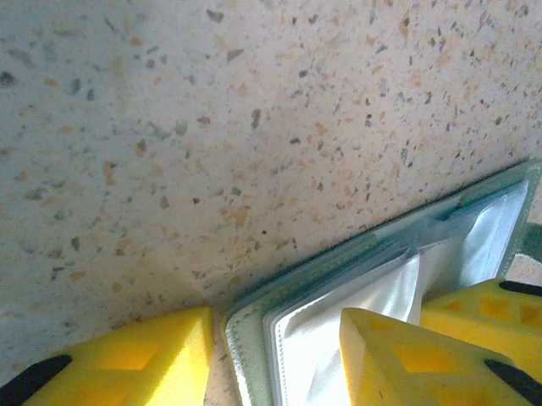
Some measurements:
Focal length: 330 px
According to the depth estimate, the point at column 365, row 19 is 0.078 m from the camera.
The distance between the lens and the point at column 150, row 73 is 0.060 m.
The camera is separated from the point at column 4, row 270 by 0.062 m.
